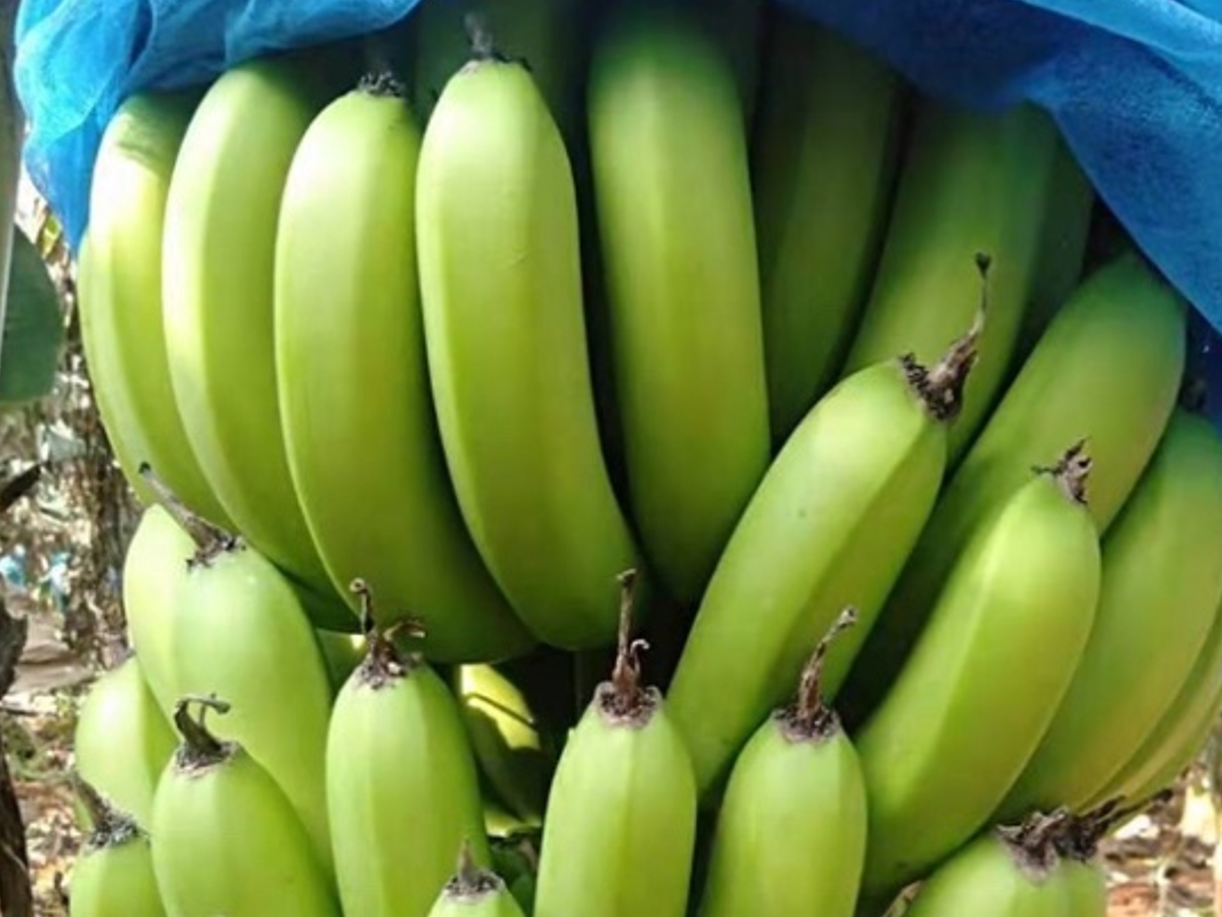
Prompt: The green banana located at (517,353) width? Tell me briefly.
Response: roughly 4.9 centimeters

